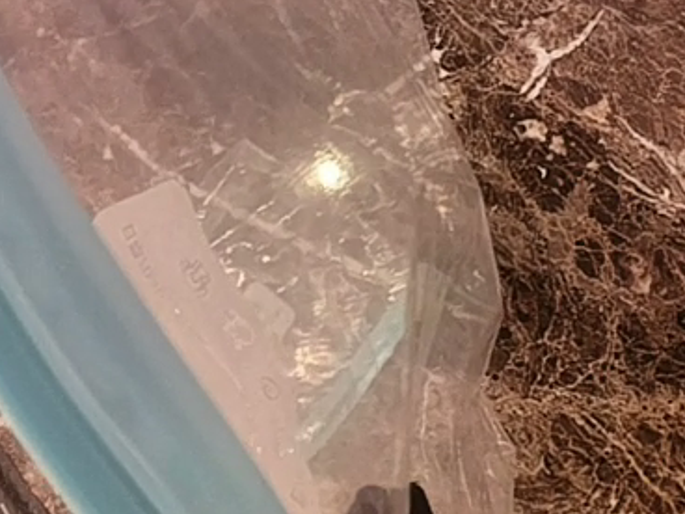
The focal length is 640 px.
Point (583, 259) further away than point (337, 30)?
no
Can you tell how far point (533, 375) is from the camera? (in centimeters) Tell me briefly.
It's 28.0 centimeters away.
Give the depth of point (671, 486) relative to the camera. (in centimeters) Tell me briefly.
I'd say 25.4 centimeters.
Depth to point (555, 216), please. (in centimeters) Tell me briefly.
Estimated at 29.2 centimeters.
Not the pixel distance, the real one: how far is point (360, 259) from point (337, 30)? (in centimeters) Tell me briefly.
I'd say 12.8 centimeters.
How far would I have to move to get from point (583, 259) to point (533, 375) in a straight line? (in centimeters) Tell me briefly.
5.9 centimeters
